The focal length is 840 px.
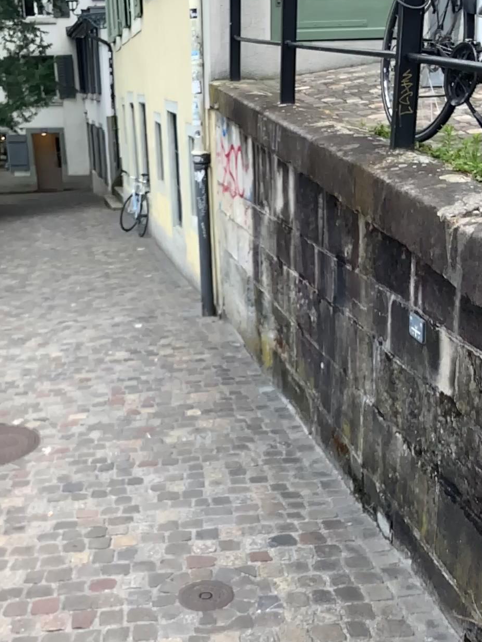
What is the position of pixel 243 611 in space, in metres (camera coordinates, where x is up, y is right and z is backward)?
(-0.95, 0.01, -2.70)

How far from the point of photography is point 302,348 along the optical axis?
4366 mm

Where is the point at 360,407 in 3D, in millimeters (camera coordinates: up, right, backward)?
(-352, 486, -3413)

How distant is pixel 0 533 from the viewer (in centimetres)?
334

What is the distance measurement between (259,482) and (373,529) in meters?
0.68

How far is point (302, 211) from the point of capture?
4156 millimetres

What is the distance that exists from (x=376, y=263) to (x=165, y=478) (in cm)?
147

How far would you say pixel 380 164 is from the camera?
9.50 ft

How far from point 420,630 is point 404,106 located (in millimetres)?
1799

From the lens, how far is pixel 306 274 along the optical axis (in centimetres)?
413

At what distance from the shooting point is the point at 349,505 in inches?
137

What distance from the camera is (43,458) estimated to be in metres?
4.16

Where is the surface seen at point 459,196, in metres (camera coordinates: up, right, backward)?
(0.36, 0.63, -2.47)

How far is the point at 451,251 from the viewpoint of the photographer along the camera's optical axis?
2204mm

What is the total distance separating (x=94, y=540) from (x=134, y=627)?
67cm

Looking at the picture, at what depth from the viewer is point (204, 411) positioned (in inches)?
187
